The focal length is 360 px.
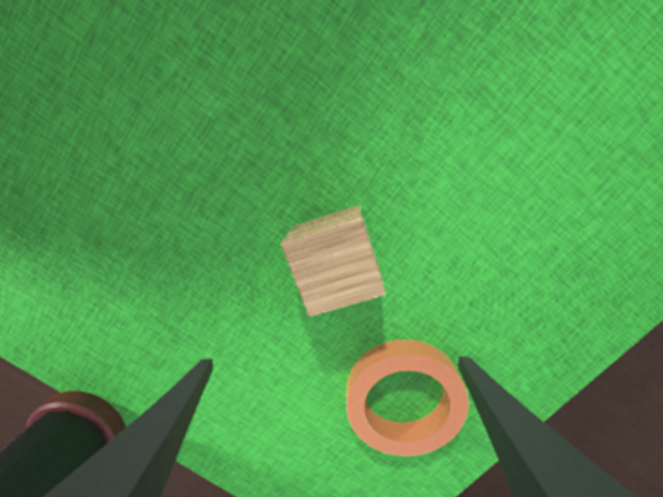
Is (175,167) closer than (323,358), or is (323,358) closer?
(175,167)

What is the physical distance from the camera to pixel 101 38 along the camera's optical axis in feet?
0.880

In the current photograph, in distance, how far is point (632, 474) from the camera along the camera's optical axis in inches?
56.45

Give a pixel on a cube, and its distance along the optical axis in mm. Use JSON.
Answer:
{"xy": [333, 261], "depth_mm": 246}

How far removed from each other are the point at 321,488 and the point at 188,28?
44.1 cm

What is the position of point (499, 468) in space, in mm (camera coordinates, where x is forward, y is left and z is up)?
(1457, -690, -904)

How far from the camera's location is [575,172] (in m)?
0.278

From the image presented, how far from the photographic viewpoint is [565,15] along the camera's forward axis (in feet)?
0.820

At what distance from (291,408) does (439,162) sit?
0.874 feet

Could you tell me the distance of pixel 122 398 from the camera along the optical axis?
35.6 cm

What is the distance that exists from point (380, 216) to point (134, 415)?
0.317 m

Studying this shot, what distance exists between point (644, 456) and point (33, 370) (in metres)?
1.998

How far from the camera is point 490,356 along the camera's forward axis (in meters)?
0.325

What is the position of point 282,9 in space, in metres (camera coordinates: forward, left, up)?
(0.257, 0.035, 0.171)

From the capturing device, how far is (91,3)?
0.262 m

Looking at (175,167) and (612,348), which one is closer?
(175,167)

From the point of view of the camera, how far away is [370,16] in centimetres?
25.6
